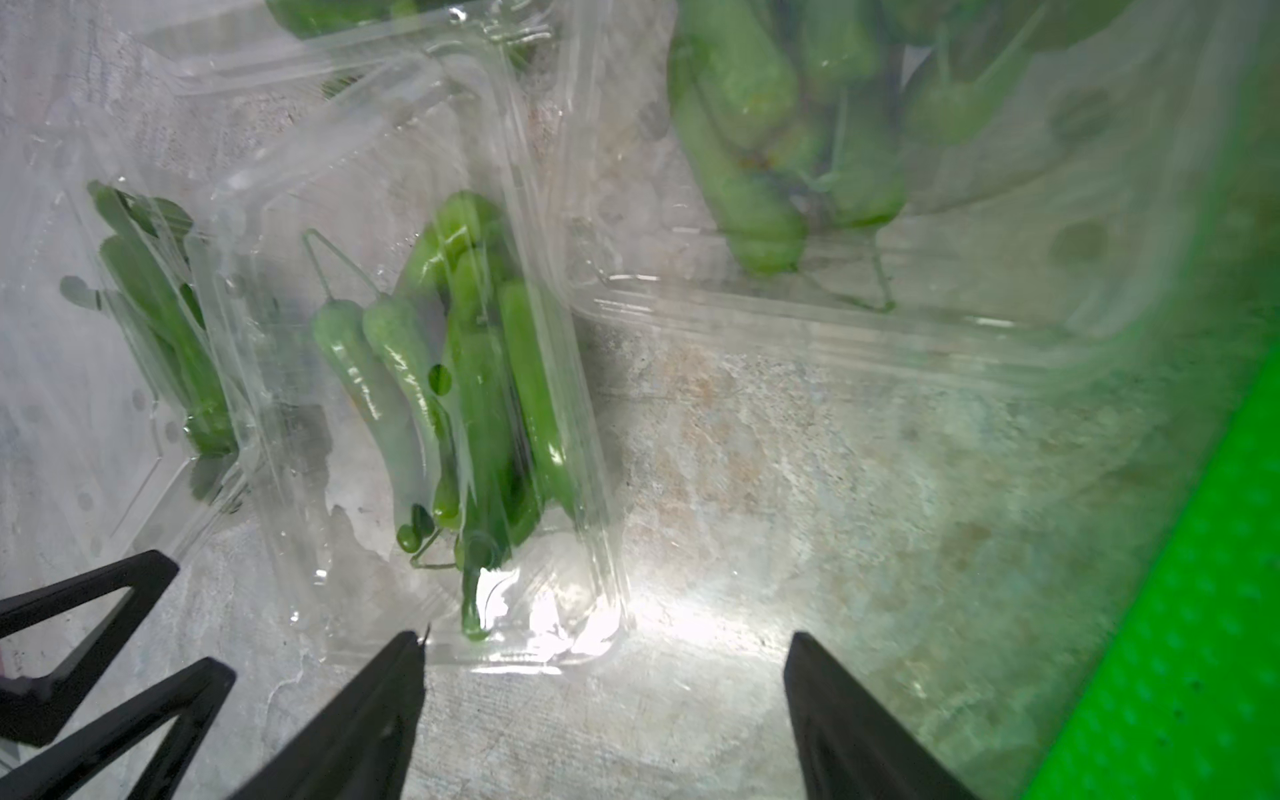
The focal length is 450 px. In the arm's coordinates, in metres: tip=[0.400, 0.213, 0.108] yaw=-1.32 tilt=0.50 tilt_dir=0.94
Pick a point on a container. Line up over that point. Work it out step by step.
Container: pixel (322, 212)
Where the gripper would land: (695, 512)
Gap right in the picture ≈ -0.189 m
Gap up in the picture ≈ 0.127 m
Picture right, in the arm's axes = (cos(yaw), sin(yaw)) = (cos(-1.32), sin(-1.32)) = (0.248, -0.969)
Picture up, in the arm's axes = (-sin(yaw), cos(yaw)) = (0.969, 0.248)
Move = gap right · picture right + gap up · picture up = -0.189 · (0.248, -0.969) + 0.127 · (0.969, 0.248) = (0.076, 0.215) m
Target = tip + move = (0.400, 0.213) + (0.076, 0.215) = (0.476, 0.428) m
Distance to move = √(0.076² + 0.215²) = 0.228 m
Lined up to begin with (within 0.02 m)? 0.228 ≥ 0.02, so no
